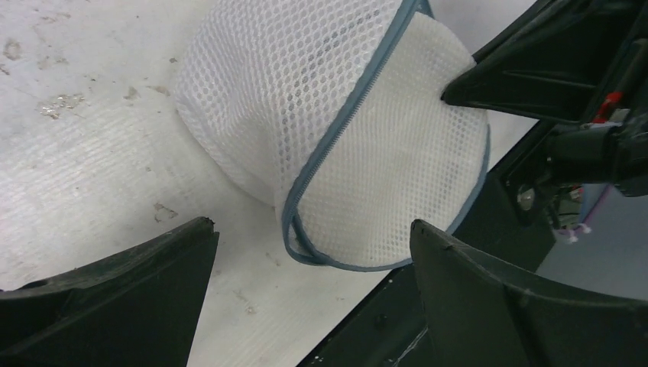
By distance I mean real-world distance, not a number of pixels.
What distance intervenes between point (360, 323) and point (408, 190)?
0.122 meters

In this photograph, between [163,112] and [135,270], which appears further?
[163,112]

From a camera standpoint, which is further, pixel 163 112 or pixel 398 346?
pixel 398 346

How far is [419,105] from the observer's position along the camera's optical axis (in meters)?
0.214

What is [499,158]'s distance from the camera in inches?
14.11

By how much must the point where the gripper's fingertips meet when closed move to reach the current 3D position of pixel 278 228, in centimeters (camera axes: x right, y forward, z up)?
(-2.6, 8.9, -1.3)

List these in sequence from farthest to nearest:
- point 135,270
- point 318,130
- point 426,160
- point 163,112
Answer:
point 426,160
point 163,112
point 318,130
point 135,270

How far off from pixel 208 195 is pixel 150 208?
35 millimetres

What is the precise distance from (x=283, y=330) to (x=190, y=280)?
5.51 inches

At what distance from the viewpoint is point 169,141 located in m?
0.204

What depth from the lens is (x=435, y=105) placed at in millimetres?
219

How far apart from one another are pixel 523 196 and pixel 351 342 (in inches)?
10.08

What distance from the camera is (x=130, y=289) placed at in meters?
0.084

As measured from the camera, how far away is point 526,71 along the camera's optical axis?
0.195 meters

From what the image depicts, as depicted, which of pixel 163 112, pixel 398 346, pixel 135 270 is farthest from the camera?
pixel 398 346

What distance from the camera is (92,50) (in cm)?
18.5

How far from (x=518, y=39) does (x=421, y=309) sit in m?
0.227

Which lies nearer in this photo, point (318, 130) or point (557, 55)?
point (318, 130)

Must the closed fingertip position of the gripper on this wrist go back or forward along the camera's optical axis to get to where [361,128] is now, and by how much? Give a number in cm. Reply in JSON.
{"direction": "forward", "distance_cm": 4.3}

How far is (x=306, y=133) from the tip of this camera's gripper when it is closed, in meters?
0.043

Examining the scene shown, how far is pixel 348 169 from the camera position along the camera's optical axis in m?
0.189

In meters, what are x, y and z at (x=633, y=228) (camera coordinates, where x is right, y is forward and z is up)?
(0.486, 0.510, -0.063)

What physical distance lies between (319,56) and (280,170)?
0.186ft

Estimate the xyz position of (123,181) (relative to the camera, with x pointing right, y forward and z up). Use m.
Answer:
(-0.117, 0.193, 0.004)

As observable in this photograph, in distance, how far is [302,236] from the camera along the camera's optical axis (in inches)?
7.08

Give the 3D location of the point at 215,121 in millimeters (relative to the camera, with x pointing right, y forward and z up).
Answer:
(-61, 187, 38)

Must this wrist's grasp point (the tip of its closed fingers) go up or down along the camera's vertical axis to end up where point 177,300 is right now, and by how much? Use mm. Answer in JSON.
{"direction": "down", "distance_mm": 21}
